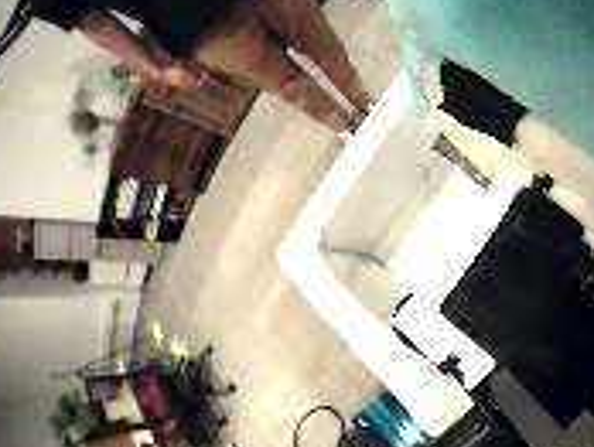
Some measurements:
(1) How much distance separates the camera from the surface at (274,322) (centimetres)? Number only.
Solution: 154.6
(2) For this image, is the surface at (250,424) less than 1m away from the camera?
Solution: nope
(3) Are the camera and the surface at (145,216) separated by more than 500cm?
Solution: nope
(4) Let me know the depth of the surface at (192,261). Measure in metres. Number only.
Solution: 2.290
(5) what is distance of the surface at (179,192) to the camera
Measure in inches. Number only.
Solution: 93.1
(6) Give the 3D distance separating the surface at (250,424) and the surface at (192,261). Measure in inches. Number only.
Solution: 58.5
